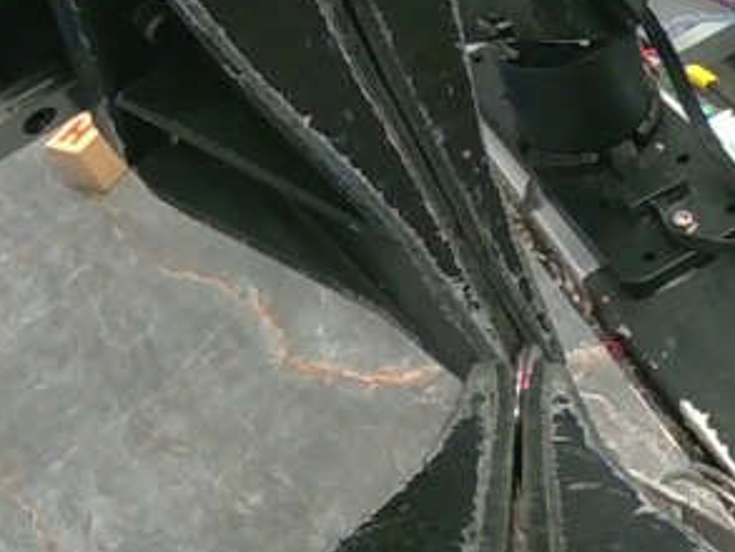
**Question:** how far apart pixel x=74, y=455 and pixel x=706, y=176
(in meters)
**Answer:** 0.294 meters

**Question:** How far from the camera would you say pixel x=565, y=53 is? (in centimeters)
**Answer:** 42.8 centimeters

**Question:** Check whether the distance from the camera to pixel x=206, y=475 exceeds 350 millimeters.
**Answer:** yes

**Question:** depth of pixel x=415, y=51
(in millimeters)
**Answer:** 147 millimeters

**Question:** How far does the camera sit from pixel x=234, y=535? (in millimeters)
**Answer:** 426 millimeters

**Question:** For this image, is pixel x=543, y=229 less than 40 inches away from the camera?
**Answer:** yes

